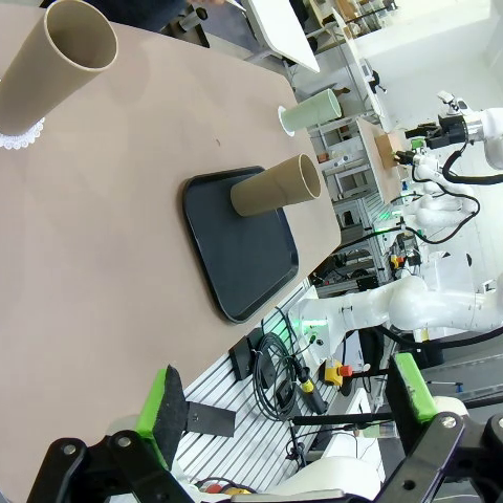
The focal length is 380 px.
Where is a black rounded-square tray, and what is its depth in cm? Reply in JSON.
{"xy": [248, 257], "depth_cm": 73.5}
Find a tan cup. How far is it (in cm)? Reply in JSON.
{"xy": [60, 67], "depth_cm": 26.6}
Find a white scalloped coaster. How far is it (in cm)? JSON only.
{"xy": [18, 141], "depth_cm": 36.5}
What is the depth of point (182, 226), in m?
0.592
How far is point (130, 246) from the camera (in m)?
0.492
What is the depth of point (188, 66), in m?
0.697
